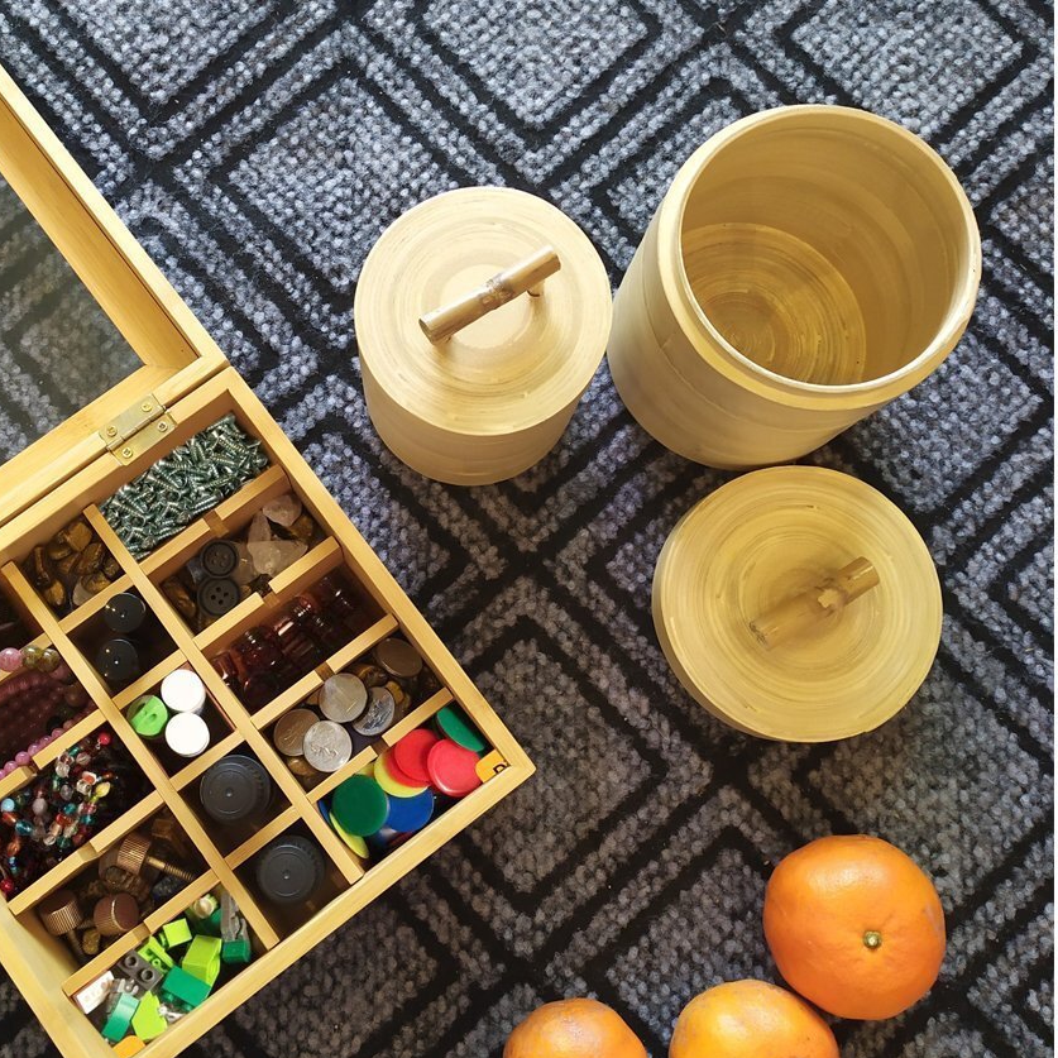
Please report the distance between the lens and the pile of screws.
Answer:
692mm
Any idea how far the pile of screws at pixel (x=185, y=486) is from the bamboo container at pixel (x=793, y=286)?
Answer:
286mm
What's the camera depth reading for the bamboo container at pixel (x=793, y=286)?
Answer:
756mm
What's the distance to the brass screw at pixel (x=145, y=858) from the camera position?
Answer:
696mm
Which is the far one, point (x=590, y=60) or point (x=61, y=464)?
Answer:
point (x=590, y=60)
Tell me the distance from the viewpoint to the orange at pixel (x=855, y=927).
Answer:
706mm
